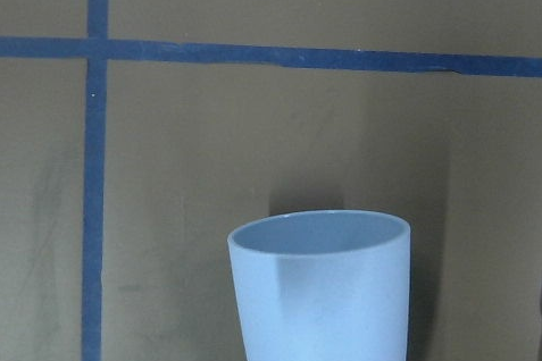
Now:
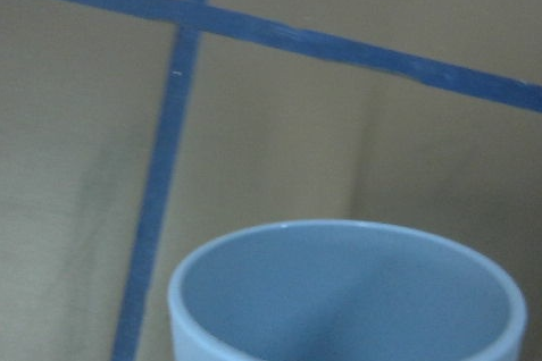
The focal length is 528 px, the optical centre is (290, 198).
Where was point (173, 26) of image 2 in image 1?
[83, 60]
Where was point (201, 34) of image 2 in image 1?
[107, 62]
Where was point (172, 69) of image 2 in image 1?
[88, 93]
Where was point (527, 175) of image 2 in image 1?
[378, 121]
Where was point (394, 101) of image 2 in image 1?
[265, 84]
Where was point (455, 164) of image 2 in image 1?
[321, 123]
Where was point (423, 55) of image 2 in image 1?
[279, 45]
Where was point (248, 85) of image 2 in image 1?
[149, 94]
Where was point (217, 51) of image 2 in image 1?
[120, 72]
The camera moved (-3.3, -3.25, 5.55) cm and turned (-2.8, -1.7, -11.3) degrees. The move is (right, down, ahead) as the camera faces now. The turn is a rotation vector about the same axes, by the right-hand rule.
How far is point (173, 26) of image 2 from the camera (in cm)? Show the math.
Match in image 1: (83, 60)
Lens distortion: small
Without the rotation = (83, 60) rotated by (2.8, 1.7, 11.3) degrees = (131, -3)
Parallax in x = 131 - 173 = -42 px
Pixels from centre = 131 - 290 = -159 px
Depth = (focal length * move right - pixels from centre * move ahead) / parallax = (528 * (-3.3) - (-159) * 5.55) / (-42) = (-1742.4 - (-882.45)) / (-42) = -859.95 / (-42) = 20.5 cm
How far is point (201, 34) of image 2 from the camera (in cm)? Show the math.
Match in image 1: (107, 62)
Lens distortion: small
Without the rotation = (107, 62) rotated by (2.8, 1.7, 11.3) degrees = (154, 4)
Parallax in x = 154 - 201 = -47 px
Pixels from centre = 154 - 290 = -136 px
Depth = (focal length * move right - pixels from centre * move ahead) / parallax = (528 * (-3.3) - (-136) * 5.55) / (-47) = (-1742.4 - (-754.8)) / (-47) = -987.6 / (-47) = 21.0 cm
